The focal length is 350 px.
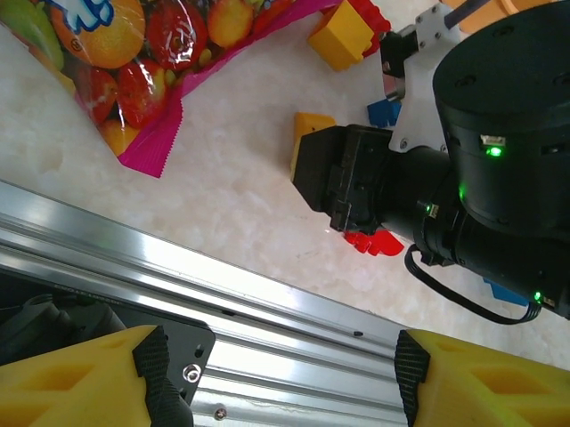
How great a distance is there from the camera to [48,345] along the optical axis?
0.409 ft

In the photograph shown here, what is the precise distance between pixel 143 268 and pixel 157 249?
0.057 ft

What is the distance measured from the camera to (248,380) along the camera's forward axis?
30.3cm

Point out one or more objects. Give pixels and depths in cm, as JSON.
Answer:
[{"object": "metal rail", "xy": [267, 294], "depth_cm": 30.5}]

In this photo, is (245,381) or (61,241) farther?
(245,381)

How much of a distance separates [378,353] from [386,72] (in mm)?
283

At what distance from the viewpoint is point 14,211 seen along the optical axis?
22.4cm

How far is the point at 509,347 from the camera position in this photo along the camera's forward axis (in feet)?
1.547

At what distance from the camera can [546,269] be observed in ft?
0.464

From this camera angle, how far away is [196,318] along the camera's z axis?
27.8 centimetres

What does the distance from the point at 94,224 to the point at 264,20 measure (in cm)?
19.0

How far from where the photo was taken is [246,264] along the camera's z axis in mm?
293

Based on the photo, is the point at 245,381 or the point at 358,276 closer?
the point at 245,381

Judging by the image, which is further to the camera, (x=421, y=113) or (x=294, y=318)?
(x=294, y=318)

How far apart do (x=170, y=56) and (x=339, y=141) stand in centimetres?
11.9

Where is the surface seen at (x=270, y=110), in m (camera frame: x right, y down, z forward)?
(-0.007, -0.088, 0.292)

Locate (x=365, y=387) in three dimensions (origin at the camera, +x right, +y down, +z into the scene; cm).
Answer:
(9.0, 17.8, 36.2)

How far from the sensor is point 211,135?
0.892 feet
